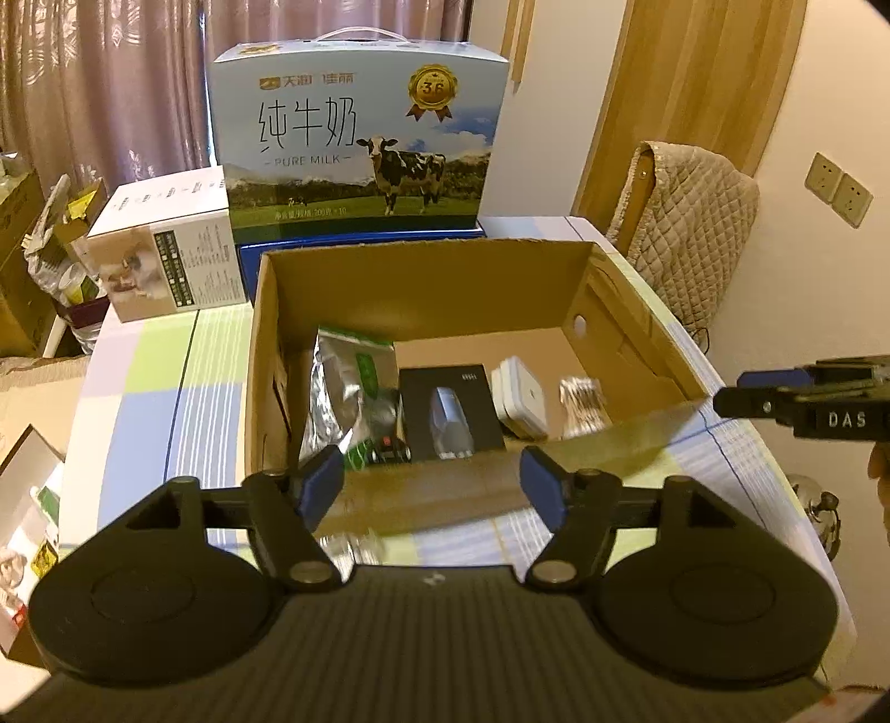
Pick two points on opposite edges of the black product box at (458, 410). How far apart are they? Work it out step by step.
Actual size: about 8.0 cm
Opposite edges: (403, 416), (494, 407)
Size in pixels = sqrt((494 - 403)^2 + (416 - 407)^2) = 91 px
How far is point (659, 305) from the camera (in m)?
0.573
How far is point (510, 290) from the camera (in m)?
0.437
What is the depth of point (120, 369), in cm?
38.0
